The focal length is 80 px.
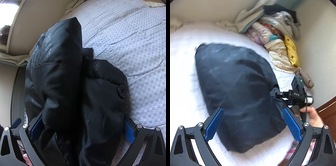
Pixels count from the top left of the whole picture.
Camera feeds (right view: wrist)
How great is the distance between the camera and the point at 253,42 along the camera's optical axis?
2.290ft

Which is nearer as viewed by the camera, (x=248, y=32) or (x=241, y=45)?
(x=241, y=45)

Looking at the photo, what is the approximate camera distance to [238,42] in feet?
1.889

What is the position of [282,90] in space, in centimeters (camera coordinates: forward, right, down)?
(51.3, 20.6, 5.2)

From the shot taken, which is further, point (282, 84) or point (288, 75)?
point (288, 75)

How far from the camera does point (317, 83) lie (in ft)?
2.285

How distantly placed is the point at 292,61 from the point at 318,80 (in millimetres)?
426

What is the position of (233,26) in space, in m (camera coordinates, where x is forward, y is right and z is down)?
(0.679, -0.214, -0.629)

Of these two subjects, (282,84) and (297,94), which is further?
(282,84)

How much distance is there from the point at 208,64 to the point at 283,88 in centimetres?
48.8

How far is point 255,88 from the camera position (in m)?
0.205

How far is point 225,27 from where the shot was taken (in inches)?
24.92

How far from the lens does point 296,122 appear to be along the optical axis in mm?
69

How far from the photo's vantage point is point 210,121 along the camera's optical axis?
2.89 inches

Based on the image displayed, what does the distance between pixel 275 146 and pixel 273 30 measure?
90.5 centimetres

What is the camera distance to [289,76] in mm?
653

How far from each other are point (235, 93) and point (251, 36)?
759 millimetres
